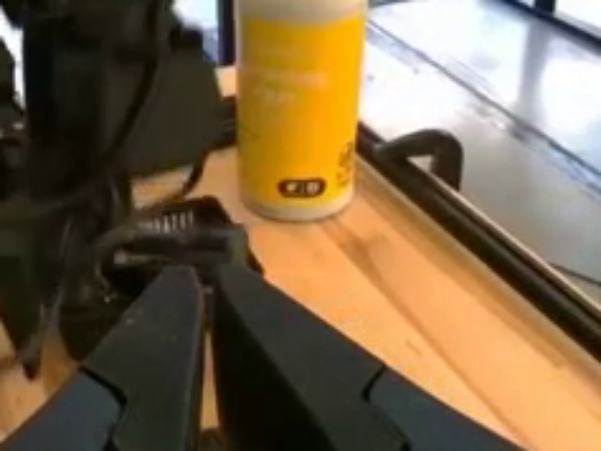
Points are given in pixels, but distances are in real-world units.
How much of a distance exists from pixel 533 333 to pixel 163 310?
22.94 inches

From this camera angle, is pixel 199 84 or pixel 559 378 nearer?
pixel 199 84

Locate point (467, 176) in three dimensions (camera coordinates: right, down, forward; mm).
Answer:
(466, -148, 2505)

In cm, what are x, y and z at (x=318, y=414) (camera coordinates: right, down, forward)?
(0.1, 1.5, 6.9)

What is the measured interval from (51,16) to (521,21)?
132.39 inches

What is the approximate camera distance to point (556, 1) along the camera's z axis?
11.488 feet

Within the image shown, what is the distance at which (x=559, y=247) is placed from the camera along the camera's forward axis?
7.291ft

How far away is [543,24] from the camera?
3468 millimetres

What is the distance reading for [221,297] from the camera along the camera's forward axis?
0.319 feet

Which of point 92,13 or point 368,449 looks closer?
point 368,449

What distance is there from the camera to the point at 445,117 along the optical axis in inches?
110.20

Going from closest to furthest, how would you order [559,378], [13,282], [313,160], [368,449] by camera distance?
[368,449] < [13,282] < [559,378] < [313,160]

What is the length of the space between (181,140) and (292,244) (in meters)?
0.359

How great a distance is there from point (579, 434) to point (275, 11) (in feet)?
1.164

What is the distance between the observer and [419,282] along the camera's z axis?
2.229ft

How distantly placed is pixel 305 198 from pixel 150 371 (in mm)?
651

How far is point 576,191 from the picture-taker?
244.1cm

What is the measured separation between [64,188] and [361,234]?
1.280ft

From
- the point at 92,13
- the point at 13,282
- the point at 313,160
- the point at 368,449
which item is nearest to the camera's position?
the point at 368,449

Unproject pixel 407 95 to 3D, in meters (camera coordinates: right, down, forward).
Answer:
(0.351, -0.452, 2.915)

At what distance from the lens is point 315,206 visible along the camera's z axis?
0.731 metres

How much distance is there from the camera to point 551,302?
654mm

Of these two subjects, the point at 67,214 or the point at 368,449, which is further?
the point at 67,214
